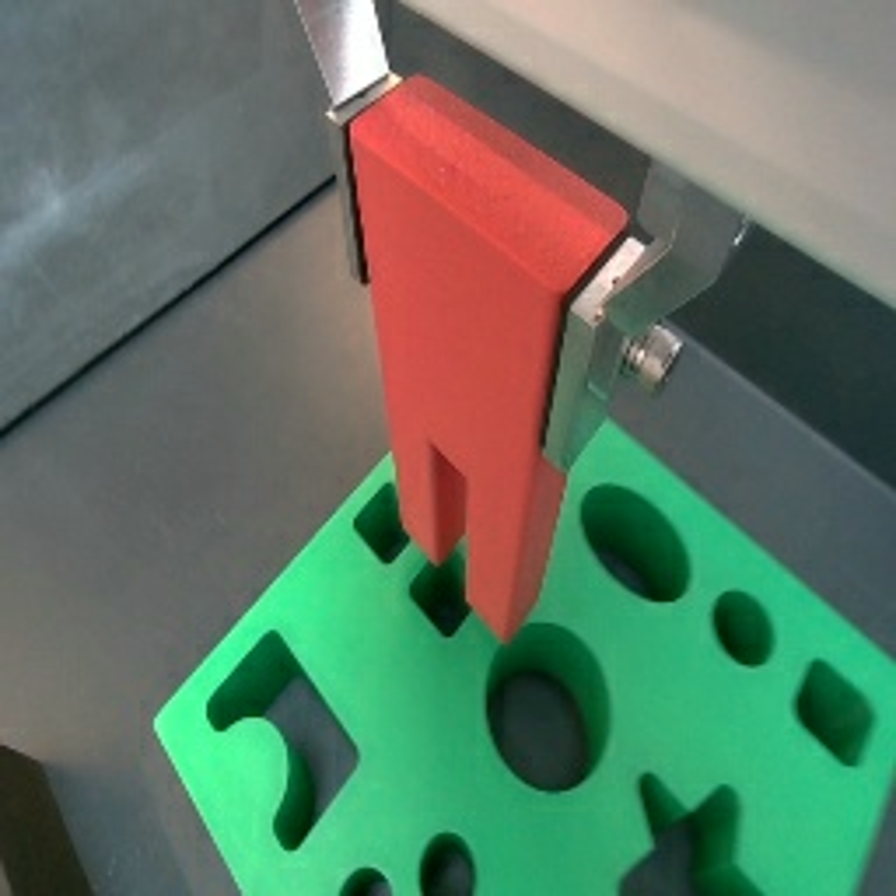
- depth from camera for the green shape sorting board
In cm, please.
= 27.4
